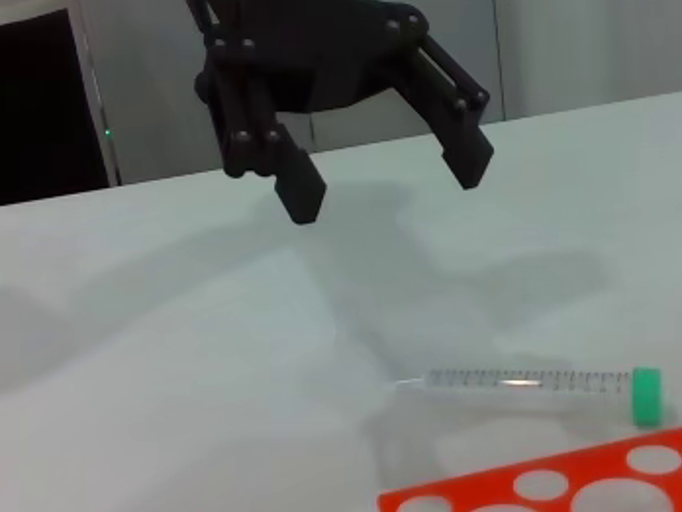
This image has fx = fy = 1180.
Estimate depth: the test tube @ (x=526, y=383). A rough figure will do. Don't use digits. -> Five hundred thirty-two millimetres
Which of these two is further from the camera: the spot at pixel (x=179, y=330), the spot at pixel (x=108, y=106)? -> The spot at pixel (x=108, y=106)
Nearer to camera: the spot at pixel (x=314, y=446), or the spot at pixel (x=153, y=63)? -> The spot at pixel (x=314, y=446)
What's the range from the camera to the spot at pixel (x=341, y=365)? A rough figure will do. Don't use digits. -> Five hundred sixty-eight millimetres
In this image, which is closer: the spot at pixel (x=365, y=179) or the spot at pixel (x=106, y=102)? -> The spot at pixel (x=365, y=179)
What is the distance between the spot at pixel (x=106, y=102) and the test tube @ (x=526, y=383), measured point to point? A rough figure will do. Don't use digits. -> One thousand five hundred ten millimetres
